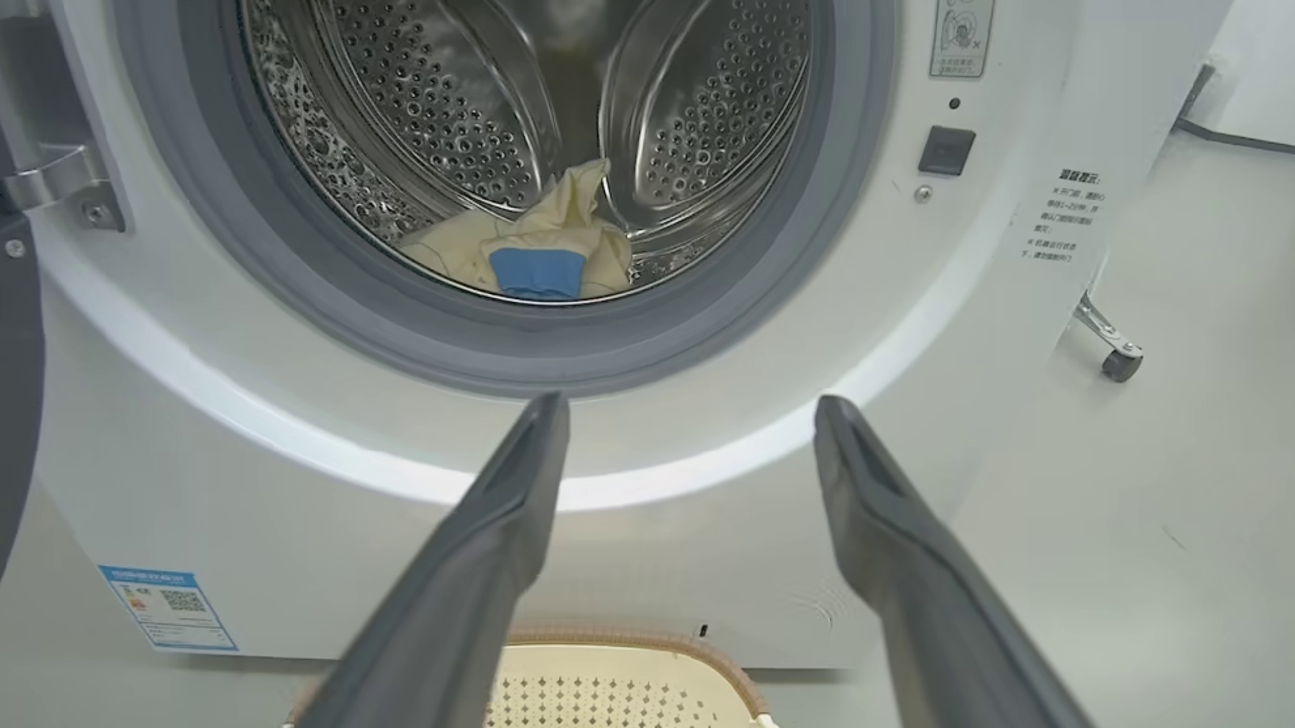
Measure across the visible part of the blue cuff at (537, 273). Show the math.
Real size: about 5.9 cm
Edge pixels: (495, 273), (581, 275)
Size in the image = sqrt((581 - 495)^2 + (275 - 273)^2) = 86 px
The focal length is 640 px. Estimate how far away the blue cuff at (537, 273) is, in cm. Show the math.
Depth = focal length * real size / size in the image = 640 * 5.9 / 86 = 43.9 cm
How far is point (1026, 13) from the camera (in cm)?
26.7
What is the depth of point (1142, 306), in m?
1.256
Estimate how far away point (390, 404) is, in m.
0.369
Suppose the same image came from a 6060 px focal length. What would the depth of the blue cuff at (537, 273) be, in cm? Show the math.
Depth = focal length * real size / size in the image = 6060 * 5.9 / 86 = 415.7 cm
